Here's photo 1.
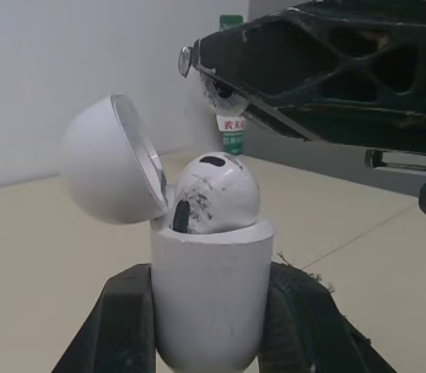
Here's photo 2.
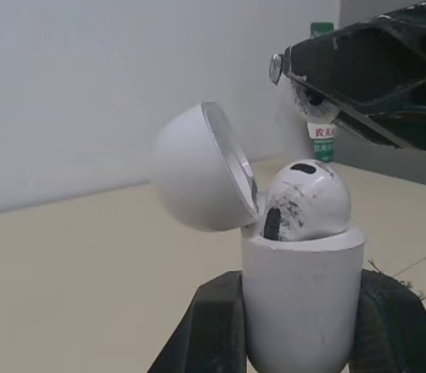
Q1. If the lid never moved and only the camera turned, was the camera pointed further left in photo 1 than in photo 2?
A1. no

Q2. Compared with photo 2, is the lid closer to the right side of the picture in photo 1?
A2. no

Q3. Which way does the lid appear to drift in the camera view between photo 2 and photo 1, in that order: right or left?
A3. left

